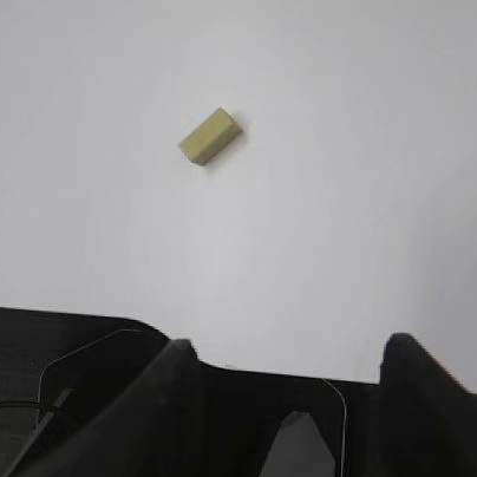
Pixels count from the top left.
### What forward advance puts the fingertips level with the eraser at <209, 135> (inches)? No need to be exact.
Around 8 inches

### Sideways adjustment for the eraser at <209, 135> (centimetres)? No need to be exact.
Left by 4 centimetres

